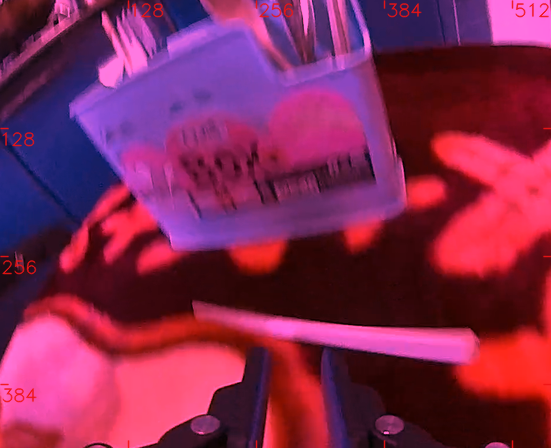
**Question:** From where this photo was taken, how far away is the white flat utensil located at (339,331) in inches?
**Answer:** 6.7

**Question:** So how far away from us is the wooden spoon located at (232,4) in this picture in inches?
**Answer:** 7.4

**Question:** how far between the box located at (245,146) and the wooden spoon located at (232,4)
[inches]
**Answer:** 3.5

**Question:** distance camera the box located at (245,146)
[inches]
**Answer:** 7.9

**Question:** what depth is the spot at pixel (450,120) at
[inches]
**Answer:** 10.5

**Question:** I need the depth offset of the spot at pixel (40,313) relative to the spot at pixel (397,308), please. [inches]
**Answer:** 5.2

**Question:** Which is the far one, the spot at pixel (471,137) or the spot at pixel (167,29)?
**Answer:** spot at pixel (167,29)

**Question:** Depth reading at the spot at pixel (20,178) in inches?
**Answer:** 22.1

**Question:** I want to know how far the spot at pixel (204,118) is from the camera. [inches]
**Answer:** 7.5

